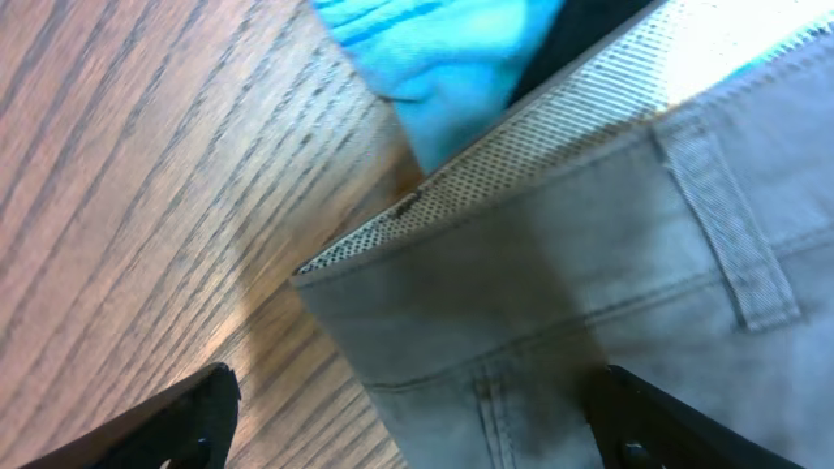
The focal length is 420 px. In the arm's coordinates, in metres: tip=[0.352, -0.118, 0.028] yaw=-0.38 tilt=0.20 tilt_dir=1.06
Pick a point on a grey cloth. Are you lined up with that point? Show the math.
Grey cloth: at (644, 265)
Going straight down, the gripper lands at: (411, 352)
Gap right in the image ~ 0.054 m
Gap up in the image ~ 0.026 m
Image right, in the arm's axes = (cos(yaw), sin(yaw)) = (cos(-0.38), sin(-0.38)) = (0.929, -0.371)
Image up, in the arm's axes = (-sin(yaw), cos(yaw)) = (0.371, 0.929)
Move = gap right * image right + gap up * image up = 0.054 * (0.929, -0.371) + 0.026 * (0.371, 0.929) = (0.060, 0.004) m
Target = tip + move = (0.352, -0.118) + (0.060, 0.004) = (0.412, -0.114) m
Length of the move = sqrt(0.060**2 + 0.004**2) = 0.060 m
Lined up (within 0.02 m)? 0.060 >= 0.02, so no
